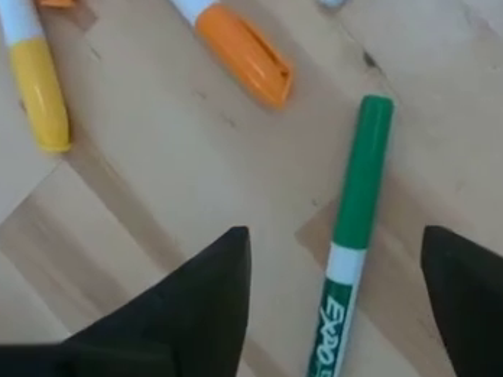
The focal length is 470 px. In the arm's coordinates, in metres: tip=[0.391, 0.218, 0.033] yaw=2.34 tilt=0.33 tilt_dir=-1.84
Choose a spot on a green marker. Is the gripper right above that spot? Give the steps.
Green marker: pixel (350, 239)
Going straight down, the gripper lands at: (346, 213)
Error right in the image: about 0.001 m
Error up in the image: about -0.008 m
Image right, in the arm's axes = (cos(yaw), sin(yaw)) = (cos(2.34), sin(2.34)) = (-0.696, 0.718)
Image up, in the arm's axes = (-sin(yaw), cos(yaw)) = (-0.718, -0.696)
Move = error right * image right + error up * image up = 0.001 * (-0.696, 0.718) + (-0.008) * (-0.718, -0.696) = (0.005, 0.006) m
New position = tip + move = (0.391, 0.218) + (0.005, 0.006) = (0.396, 0.224) m
Length of the move = sqrt(0.005^2 + 0.006^2) = 0.008 m
Lined up (within 0.02 m)? 0.008 < 0.02, so yes
